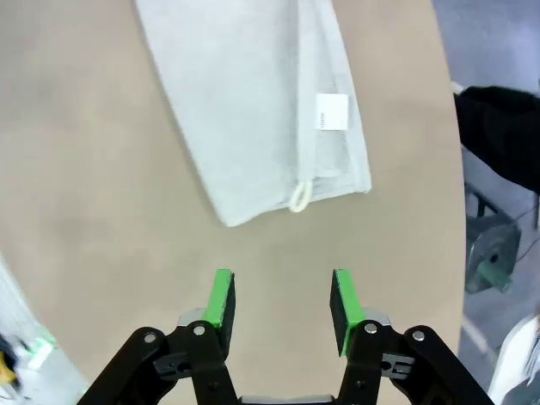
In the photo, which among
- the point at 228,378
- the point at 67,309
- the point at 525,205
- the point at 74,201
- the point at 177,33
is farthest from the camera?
the point at 525,205

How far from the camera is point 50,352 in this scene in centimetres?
49.0

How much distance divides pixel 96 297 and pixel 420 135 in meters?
0.42

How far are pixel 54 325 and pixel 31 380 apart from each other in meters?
0.26

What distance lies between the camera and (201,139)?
0.28 metres

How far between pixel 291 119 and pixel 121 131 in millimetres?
164

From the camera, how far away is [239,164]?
29.1 centimetres

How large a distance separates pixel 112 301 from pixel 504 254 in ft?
3.91

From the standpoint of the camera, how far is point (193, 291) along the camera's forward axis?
33.5 cm

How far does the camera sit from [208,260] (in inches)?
12.71

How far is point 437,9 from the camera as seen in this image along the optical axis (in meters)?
1.01

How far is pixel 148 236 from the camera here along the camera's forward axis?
1.019 feet

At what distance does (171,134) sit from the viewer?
0.28 meters

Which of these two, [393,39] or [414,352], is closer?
[414,352]

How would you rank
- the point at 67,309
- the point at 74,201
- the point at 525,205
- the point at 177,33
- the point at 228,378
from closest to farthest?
the point at 228,378
the point at 177,33
the point at 74,201
the point at 67,309
the point at 525,205

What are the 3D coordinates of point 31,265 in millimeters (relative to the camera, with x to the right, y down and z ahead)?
(-313, 80, 317)

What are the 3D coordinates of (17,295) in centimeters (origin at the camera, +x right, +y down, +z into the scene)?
(-54.5, 19.6, 49.0)

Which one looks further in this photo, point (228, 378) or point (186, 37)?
point (186, 37)

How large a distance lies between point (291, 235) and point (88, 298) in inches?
10.47

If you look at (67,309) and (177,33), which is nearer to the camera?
(177,33)

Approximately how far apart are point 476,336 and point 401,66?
2.851 ft

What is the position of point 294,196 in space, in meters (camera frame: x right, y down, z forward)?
(0.024, -0.006, 0.304)

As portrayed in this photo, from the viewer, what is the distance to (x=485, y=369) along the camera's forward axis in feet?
5.74
